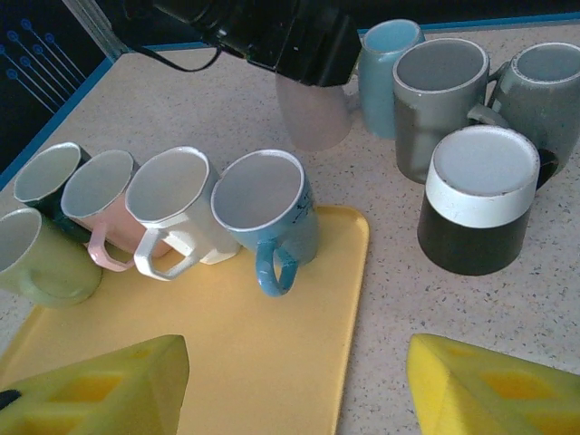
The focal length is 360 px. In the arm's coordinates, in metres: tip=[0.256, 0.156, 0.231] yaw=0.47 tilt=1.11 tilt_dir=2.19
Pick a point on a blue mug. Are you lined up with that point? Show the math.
Blue mug: at (263, 199)
Where the gripper would land, going straight down: (379, 432)
Offset right in the picture ≈ -0.075 m
Offset up in the picture ≈ 0.186 m
Picture right, in the arm's axes = (cos(yaw), sin(yaw)) = (cos(0.47), sin(0.47)) = (0.892, 0.453)
Picture up, in the arm's axes = (-sin(yaw), cos(yaw)) = (-0.453, 0.892)
Move = offset right × picture right + offset up × picture up = -0.075 × (0.892, 0.453) + 0.186 × (-0.453, 0.892) = (-0.151, 0.132) m
Goal = tip + move = (0.256, 0.156) + (-0.151, 0.132) = (0.105, 0.288) m
Distance to move = √((-0.151)² + 0.132²) = 0.201 m
Lined up (within 0.02 m)? 0.201 ≥ 0.02, so no
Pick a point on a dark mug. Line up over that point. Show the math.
Dark mug: at (488, 171)
Where the gripper would land, going straight down: (379, 432)
Offset right in the picture ≈ 0.103 m
Offset up in the picture ≈ 0.141 m
Picture right, in the arm's axes = (cos(yaw), sin(yaw)) = (cos(0.47), sin(0.47)) = (0.892, 0.453)
Picture up, in the arm's axes = (-sin(yaw), cos(yaw)) = (-0.453, 0.892)
Move = offset right × picture right + offset up × picture up = 0.103 × (0.892, 0.453) + 0.141 × (-0.453, 0.892) = (0.028, 0.172) m
Goal = tip + move = (0.256, 0.156) + (0.028, 0.172) = (0.284, 0.328) m
Distance to move = √(0.028² + 0.172²) = 0.174 m
Already lined up (within 0.02 m)? 0.174 ≥ 0.02, so no
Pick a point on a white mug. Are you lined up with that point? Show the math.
White mug: at (168, 197)
Where the gripper would land, going straight down: (379, 432)
Offset right in the picture ≈ -0.167 m
Offset up in the picture ≈ 0.195 m
Picture right, in the arm's axes = (cos(yaw), sin(yaw)) = (cos(0.47), sin(0.47)) = (0.892, 0.453)
Picture up, in the arm's axes = (-sin(yaw), cos(yaw)) = (-0.453, 0.892)
Move = offset right × picture right + offset up × picture up = -0.167 × (0.892, 0.453) + 0.195 × (-0.453, 0.892) = (-0.237, 0.098) m
Goal = tip + move = (0.256, 0.156) + (-0.237, 0.098) = (0.019, 0.254) m
Distance to move = √((-0.237)² + 0.098²) = 0.256 m
Lined up (within 0.02 m)? 0.256 ≥ 0.02, so no
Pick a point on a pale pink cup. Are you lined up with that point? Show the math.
Pale pink cup: at (93, 195)
Where the gripper would land, going straight down: (379, 432)
Offset right in the picture ≈ -0.249 m
Offset up in the picture ≈ 0.207 m
Picture right, in the arm's axes = (cos(yaw), sin(yaw)) = (cos(0.47), sin(0.47)) = (0.892, 0.453)
Picture up, in the arm's axes = (-sin(yaw), cos(yaw)) = (-0.453, 0.892)
Move = offset right × picture right + offset up × picture up = -0.249 × (0.892, 0.453) + 0.207 × (-0.453, 0.892) = (-0.316, 0.072) m
Goal = tip + move = (0.256, 0.156) + (-0.316, 0.072) = (-0.060, 0.228) m
Distance to move = √((-0.316)² + 0.072²) = 0.324 m
Lined up (within 0.02 m)? 0.324 ≥ 0.02, so no
